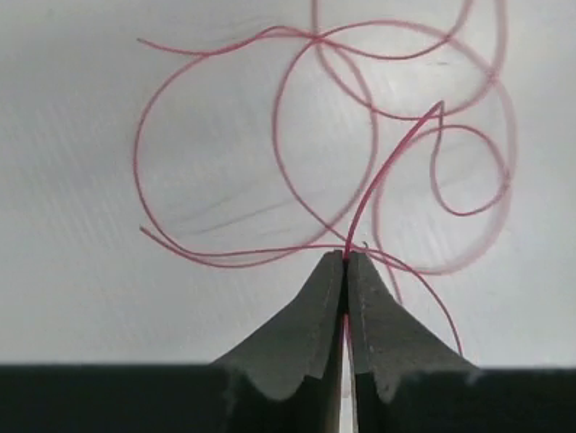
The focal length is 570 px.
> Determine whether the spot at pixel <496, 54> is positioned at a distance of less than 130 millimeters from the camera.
no
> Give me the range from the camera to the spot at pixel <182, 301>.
11.5 inches
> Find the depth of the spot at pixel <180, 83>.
10.5 inches
